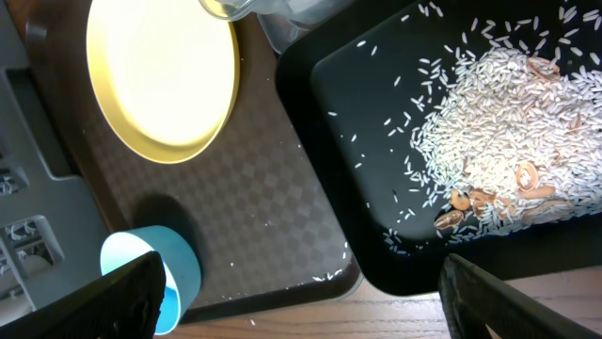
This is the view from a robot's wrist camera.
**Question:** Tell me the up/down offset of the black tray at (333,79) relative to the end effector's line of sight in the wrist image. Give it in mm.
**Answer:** 36 up

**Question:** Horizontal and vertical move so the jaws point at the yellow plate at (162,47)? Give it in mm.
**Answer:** 133 to the left, then 56 up

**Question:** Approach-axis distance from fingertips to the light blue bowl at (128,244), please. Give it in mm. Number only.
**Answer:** 183

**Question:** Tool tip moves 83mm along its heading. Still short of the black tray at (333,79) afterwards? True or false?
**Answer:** true

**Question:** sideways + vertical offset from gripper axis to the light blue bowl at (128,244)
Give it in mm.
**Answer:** 180 to the left, then 134 down

